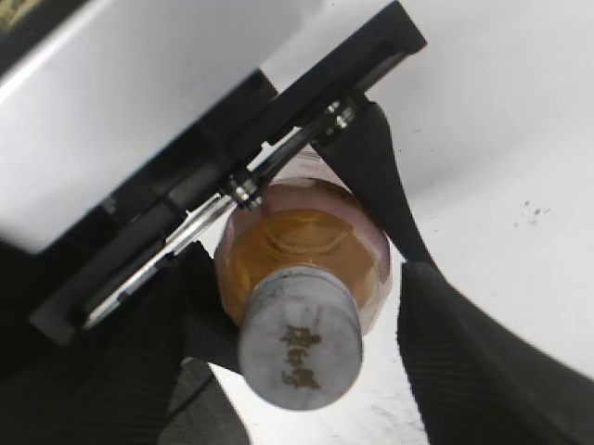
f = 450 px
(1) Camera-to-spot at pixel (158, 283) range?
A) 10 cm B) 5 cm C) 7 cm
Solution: A
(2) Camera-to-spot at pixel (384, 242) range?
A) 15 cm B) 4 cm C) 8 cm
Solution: A
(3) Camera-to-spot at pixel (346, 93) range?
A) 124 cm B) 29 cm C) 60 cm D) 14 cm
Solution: D
